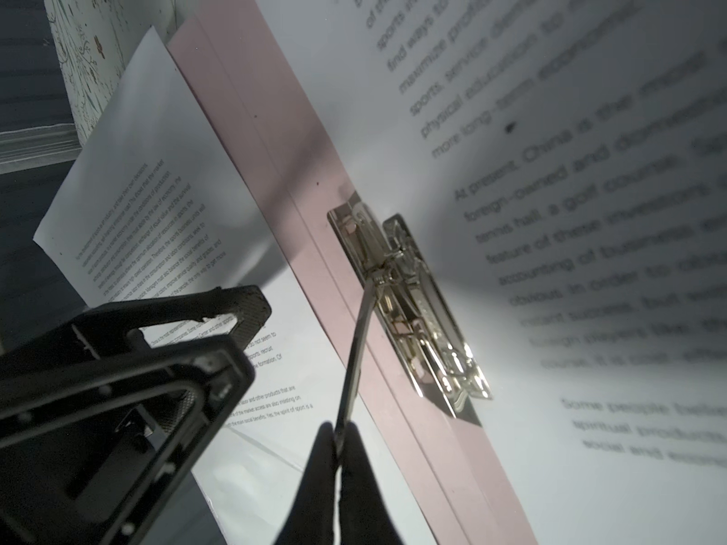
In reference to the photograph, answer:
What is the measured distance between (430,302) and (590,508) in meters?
0.077

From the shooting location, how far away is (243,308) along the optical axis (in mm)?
127

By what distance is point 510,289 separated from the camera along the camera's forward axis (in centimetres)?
9.1

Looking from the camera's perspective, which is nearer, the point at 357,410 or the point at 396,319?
the point at 396,319

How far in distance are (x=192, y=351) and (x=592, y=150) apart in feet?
0.335

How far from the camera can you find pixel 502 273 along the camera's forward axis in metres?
0.091

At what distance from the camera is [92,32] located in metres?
0.248

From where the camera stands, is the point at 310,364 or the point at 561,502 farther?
the point at 310,364

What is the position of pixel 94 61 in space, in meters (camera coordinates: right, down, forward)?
(-0.267, -0.196, 0.280)

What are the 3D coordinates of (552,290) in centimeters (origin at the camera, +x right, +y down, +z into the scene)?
(4.9, 0.4, 8.3)

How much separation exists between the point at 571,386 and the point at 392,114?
0.090 metres

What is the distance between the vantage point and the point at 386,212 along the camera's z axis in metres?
0.107

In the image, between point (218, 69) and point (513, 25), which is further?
point (218, 69)

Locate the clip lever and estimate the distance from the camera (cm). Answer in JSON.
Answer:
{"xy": [355, 359], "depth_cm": 10.6}

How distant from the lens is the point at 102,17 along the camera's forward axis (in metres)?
0.218

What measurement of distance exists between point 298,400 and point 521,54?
166 millimetres

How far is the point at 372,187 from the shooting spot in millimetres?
106

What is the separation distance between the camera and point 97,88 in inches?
12.25

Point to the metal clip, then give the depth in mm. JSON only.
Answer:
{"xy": [419, 307], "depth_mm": 112}
